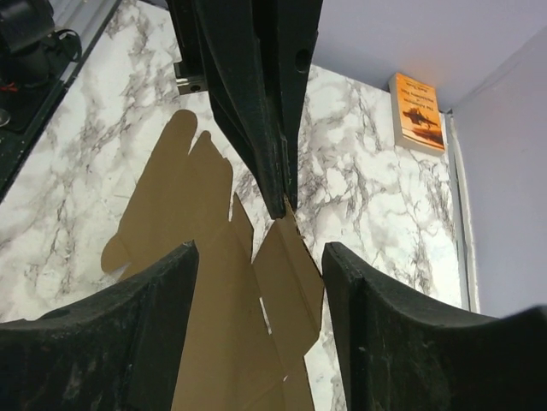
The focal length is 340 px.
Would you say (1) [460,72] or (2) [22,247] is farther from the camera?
(1) [460,72]

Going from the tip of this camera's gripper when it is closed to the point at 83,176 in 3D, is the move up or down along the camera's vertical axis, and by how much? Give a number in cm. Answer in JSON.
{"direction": "up", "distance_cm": 6.0}

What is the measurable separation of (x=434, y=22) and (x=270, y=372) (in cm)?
67.8

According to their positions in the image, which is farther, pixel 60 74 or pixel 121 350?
pixel 60 74

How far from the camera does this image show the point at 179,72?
191 mm

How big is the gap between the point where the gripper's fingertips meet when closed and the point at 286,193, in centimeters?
4.1

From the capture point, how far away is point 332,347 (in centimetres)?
47.2

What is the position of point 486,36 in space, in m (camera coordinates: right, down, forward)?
(0.403, -0.324, 0.633)

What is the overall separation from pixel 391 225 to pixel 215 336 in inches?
15.91

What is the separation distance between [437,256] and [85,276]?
1.806 feet

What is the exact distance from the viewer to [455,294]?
1.865 feet

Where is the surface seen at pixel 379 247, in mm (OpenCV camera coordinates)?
(175, 67, 562)

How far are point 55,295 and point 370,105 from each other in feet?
2.073

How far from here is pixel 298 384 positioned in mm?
200

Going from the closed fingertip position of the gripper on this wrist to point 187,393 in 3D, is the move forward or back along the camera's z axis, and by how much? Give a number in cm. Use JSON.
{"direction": "forward", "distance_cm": 13.7}

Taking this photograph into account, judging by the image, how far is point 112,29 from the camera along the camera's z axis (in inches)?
22.97

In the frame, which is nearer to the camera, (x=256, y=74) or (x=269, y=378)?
(x=256, y=74)

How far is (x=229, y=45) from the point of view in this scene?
0.135 m

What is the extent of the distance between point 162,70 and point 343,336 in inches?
23.15

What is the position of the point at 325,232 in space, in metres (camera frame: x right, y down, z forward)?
(0.081, 0.041, 0.542)

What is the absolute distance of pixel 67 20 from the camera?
563 mm

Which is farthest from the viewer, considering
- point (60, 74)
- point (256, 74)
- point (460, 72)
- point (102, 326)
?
point (460, 72)

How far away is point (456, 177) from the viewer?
0.693 metres

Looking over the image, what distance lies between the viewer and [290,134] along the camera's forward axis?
0.165m

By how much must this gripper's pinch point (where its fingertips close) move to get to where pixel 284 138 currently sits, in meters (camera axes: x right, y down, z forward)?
(0.011, -0.052, 0.016)

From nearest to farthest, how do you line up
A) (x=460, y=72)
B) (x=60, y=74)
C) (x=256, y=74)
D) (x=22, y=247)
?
(x=256, y=74), (x=22, y=247), (x=60, y=74), (x=460, y=72)

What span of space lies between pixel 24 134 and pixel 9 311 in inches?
9.57
